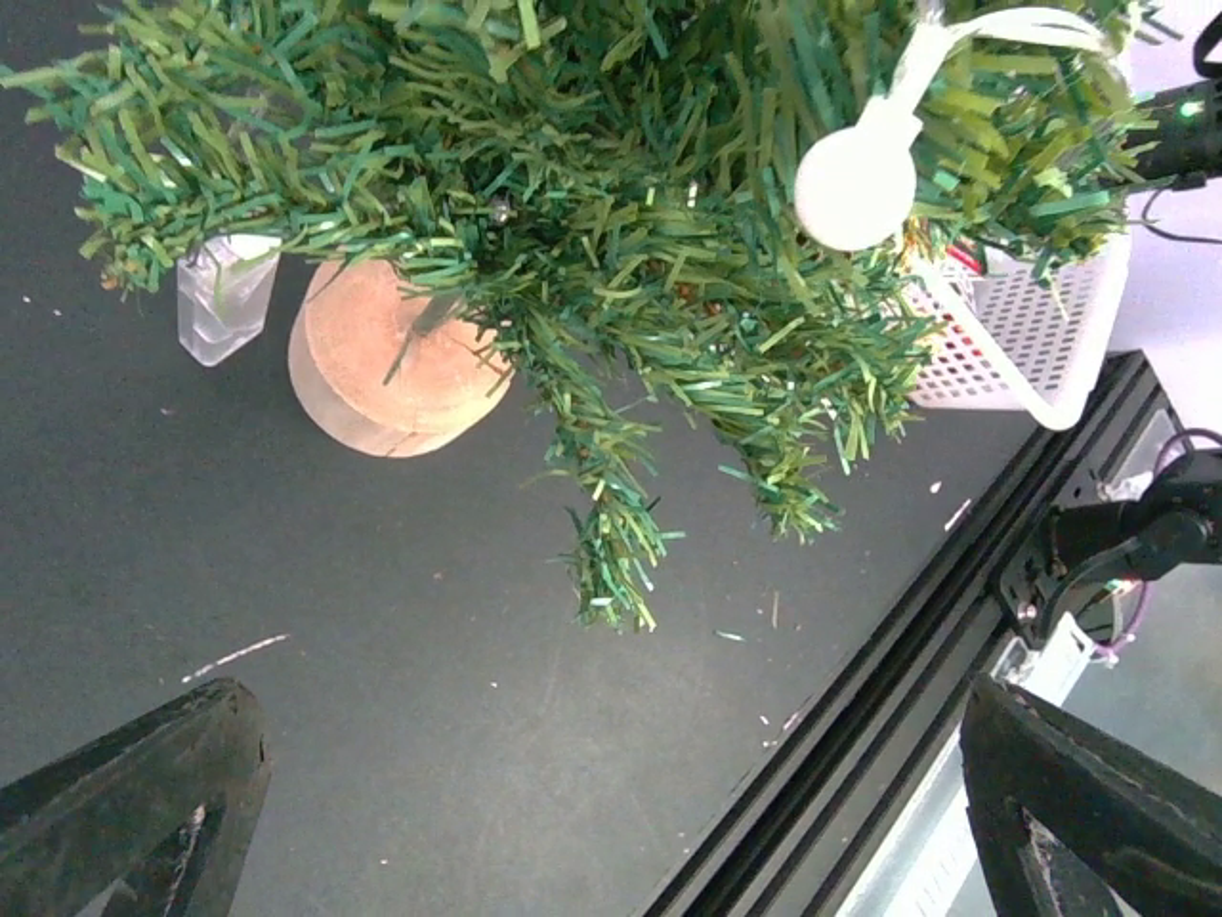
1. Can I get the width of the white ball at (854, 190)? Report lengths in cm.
1.6
